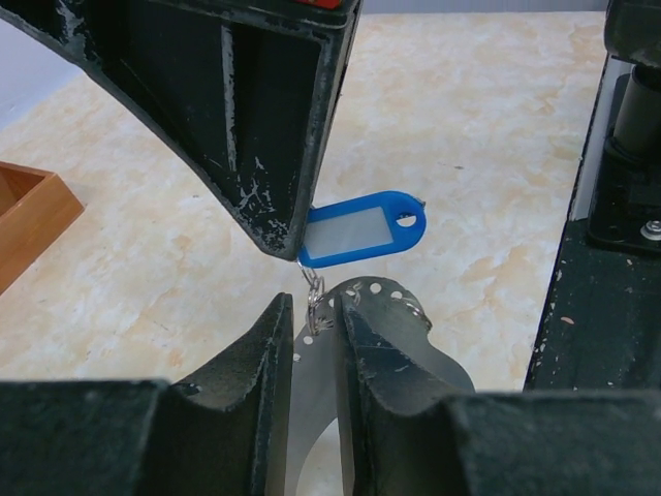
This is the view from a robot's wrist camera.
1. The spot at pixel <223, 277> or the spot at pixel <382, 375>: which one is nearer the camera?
spot at pixel <382, 375>
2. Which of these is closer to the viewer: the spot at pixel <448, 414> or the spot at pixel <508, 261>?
spot at pixel <448, 414>
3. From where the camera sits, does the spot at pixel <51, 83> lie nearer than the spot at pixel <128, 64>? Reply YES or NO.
NO
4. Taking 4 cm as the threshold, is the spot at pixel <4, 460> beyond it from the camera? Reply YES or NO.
NO
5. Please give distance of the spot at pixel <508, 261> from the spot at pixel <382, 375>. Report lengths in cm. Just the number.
24.6
